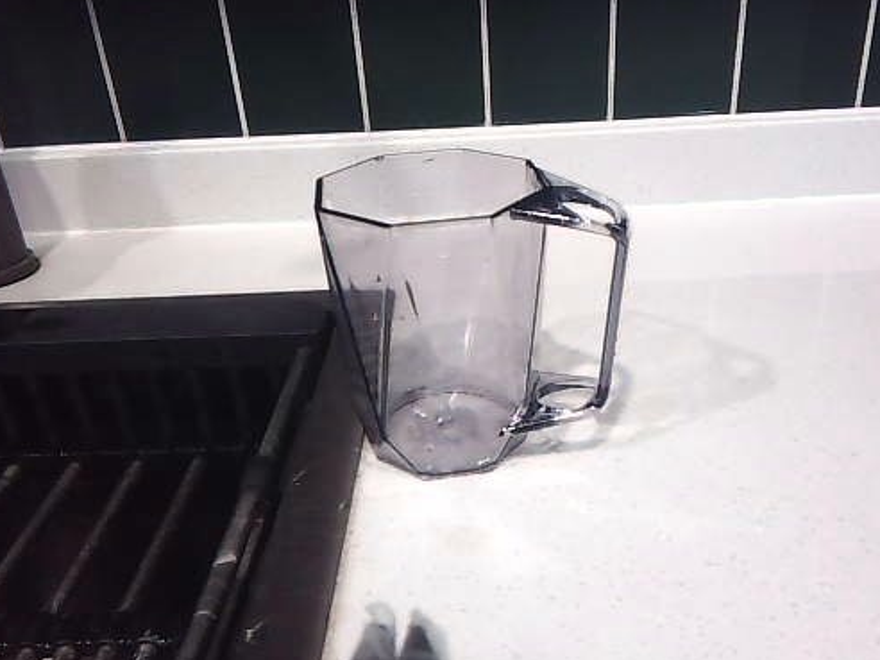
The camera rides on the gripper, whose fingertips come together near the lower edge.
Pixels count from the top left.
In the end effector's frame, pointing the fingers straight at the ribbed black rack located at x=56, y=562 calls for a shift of 18 centimetres left and 19 centimetres down.
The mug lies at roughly 26 centimetres from the camera.
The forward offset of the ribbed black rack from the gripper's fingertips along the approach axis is 18 centimetres.
